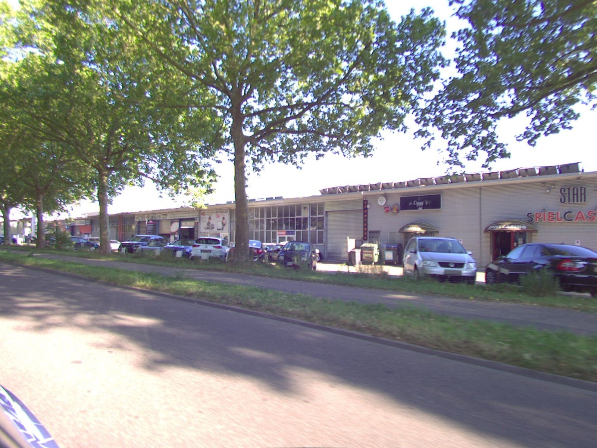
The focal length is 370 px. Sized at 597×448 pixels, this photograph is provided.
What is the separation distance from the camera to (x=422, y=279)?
1053cm

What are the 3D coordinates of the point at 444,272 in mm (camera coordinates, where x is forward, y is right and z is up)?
(10585, 4216, -1349)

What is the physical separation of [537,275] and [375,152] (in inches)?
421

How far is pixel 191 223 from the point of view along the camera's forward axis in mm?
45536

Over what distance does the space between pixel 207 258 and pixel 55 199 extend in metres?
33.3

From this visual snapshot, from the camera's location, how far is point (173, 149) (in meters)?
24.5

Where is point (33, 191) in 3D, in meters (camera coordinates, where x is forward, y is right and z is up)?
(38.99, -27.10, 3.23)

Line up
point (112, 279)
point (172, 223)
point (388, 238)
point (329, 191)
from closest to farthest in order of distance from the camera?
point (112, 279) < point (388, 238) < point (329, 191) < point (172, 223)

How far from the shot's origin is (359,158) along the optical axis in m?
19.3

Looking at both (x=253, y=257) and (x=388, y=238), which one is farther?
(x=388, y=238)

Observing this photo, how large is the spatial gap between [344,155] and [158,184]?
53.5 feet

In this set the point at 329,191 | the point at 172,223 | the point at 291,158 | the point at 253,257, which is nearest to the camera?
the point at 253,257

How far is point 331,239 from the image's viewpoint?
30.7 m

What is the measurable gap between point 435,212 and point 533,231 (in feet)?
19.2

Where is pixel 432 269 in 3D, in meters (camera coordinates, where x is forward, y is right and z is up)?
(10.84, 3.95, -1.29)

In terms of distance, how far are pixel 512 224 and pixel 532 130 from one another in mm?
10610

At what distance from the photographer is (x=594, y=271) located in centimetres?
862

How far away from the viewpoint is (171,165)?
30.2 meters

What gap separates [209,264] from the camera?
58.3 ft

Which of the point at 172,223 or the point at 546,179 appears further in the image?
the point at 172,223

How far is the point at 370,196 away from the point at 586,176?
43.0 ft

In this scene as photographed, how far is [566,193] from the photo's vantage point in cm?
1952

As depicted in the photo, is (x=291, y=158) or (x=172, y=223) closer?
(x=291, y=158)
